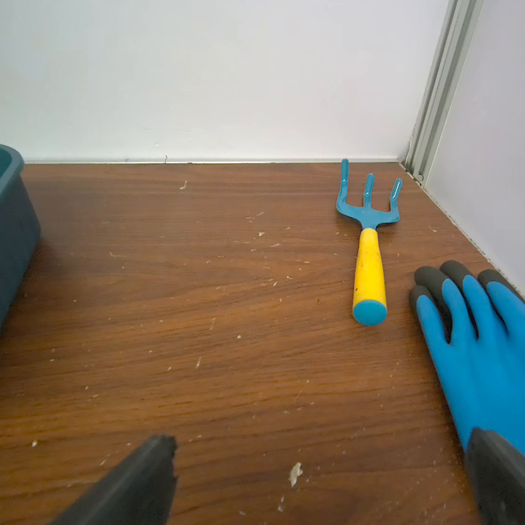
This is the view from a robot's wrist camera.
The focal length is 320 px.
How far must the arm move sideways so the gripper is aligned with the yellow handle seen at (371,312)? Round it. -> 0.04 m right, more or less.
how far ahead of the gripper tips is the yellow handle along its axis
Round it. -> Roughly 0.14 m ahead of the tips.
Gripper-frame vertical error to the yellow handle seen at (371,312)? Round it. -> You'd move 0.05 m down.
